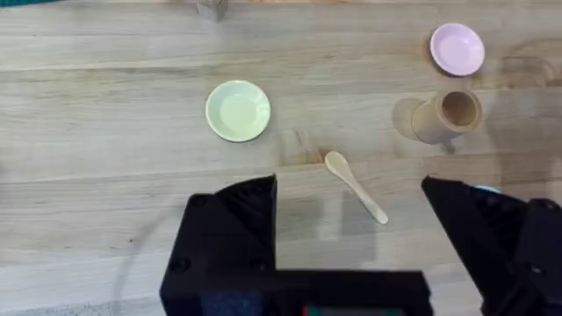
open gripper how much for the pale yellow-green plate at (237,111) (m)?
0.080 metres
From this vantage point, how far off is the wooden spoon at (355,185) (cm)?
40.1 centimetres
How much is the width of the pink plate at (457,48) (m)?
0.080 metres
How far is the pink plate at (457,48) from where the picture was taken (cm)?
45.4 centimetres
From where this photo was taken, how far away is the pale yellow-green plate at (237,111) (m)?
0.404 metres
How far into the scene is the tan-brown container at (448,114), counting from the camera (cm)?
40.7 centimetres
